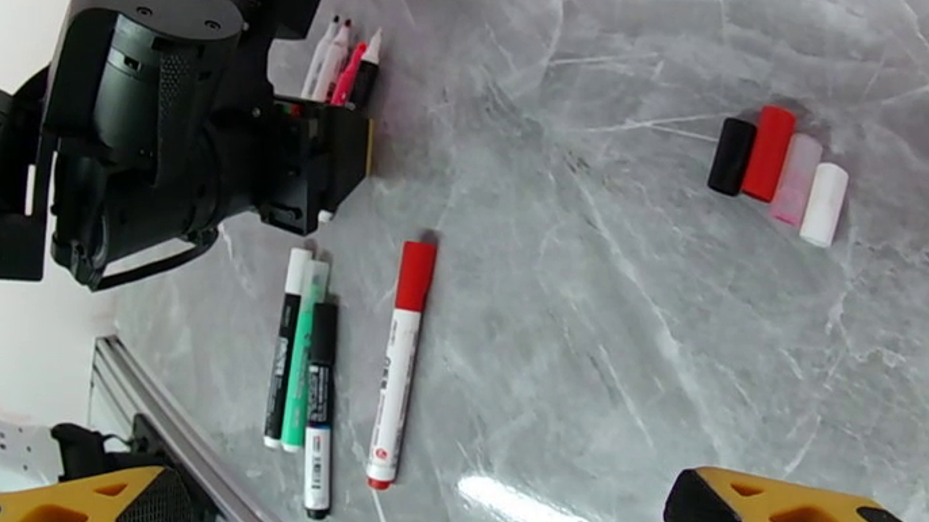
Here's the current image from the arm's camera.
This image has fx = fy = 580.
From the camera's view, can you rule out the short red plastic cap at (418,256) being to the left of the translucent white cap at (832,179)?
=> No
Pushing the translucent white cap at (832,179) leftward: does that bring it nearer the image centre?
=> Yes
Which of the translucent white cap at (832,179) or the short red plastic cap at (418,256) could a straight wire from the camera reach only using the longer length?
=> The short red plastic cap
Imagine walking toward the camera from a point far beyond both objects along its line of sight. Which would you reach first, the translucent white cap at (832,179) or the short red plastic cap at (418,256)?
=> The short red plastic cap
